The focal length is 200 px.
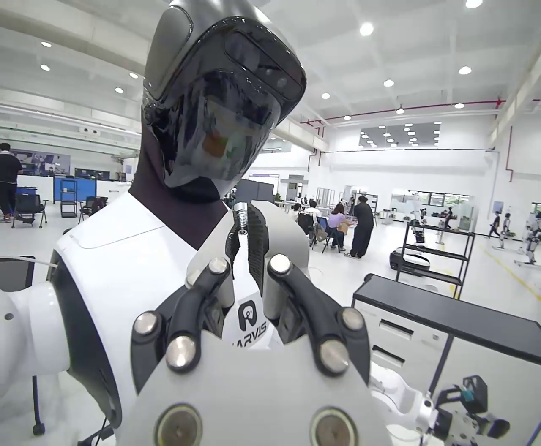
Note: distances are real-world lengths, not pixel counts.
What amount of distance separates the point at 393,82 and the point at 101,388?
6533mm

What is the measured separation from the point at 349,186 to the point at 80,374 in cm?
764.7

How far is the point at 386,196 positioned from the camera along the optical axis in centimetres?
632.2

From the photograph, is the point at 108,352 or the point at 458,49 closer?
the point at 108,352

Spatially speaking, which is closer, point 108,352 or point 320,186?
point 108,352

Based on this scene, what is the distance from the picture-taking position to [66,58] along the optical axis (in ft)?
13.08

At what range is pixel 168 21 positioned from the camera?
199mm

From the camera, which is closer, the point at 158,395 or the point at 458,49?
the point at 158,395

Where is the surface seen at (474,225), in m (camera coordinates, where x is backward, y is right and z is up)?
(-4.930, 5.606, -0.313)

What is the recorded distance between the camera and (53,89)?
4605 millimetres

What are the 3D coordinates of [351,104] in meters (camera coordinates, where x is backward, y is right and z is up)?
(-5.767, 2.605, 3.192)

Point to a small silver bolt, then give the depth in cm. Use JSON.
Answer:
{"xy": [241, 211], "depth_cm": 12.8}

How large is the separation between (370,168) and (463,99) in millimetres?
2876

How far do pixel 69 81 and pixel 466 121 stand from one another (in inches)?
408.48

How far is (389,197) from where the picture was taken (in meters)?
6.26

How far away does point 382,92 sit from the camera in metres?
5.11

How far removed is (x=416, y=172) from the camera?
5.87m

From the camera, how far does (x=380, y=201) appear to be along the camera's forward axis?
643.3 centimetres
